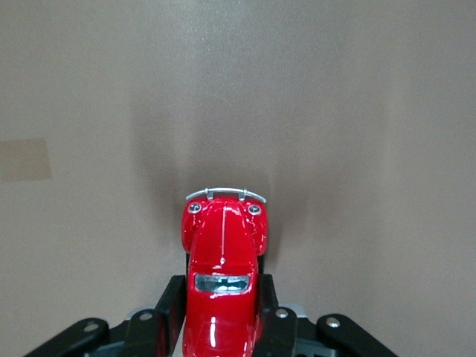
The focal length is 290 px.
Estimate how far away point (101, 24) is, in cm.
15.1
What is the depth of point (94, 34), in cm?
15.2
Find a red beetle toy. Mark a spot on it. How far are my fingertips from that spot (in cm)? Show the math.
Where the fingertips would meet: pixel (222, 290), depth ≈ 16.4 cm
Red beetle toy: pixel (225, 219), depth ≈ 13.8 cm
Forward = object depth − fingertip depth = 13.8 − 16.4 = -2.6 cm
Right of the fingertips ≈ 0.3 cm
Down from the fingertips ≈ -4.4 cm
Straight-line distance = √(forward² + right² + down²) = √((-2.6)² + 0.3² + (-4.4)²) = 5.1 cm
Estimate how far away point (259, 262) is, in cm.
16.1
